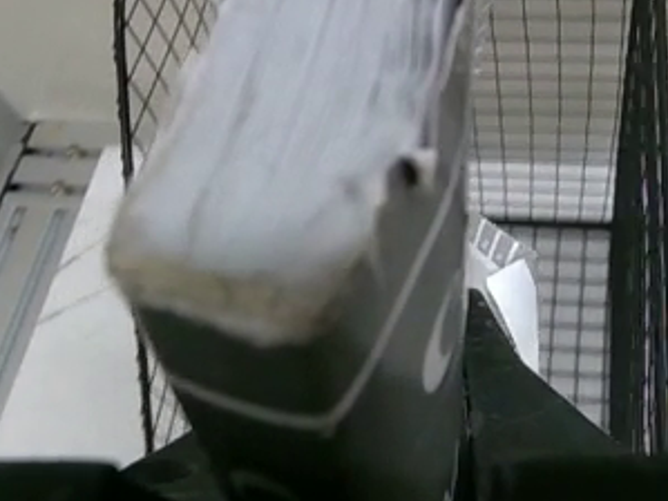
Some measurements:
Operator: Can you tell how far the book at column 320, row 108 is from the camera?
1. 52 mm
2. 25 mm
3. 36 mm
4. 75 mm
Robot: 1
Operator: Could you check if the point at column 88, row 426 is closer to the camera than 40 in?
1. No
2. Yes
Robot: 2
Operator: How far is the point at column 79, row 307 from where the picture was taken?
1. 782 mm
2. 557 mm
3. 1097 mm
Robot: 2
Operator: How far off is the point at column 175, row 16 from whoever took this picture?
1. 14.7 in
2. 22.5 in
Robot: 1
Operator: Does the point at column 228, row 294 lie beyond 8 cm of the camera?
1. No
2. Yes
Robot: 1
